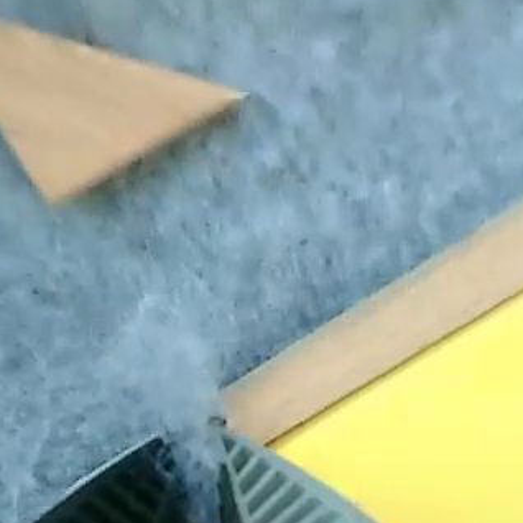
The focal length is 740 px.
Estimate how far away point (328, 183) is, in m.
0.115
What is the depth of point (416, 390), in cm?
11.6
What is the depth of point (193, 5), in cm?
10.7
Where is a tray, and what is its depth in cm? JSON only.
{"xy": [464, 282], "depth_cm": 11.0}
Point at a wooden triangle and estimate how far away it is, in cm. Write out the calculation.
Location: (78, 102)
Opposite edges: (38, 188), (81, 43)
Size in pixels = √((81 - 38)² + (188 - 43)²) = 151 px
Real size ≈ 2.3 cm
Depth = focal length · real size / size in pixels = 740 · 2.3 / 151 = 11.3 cm
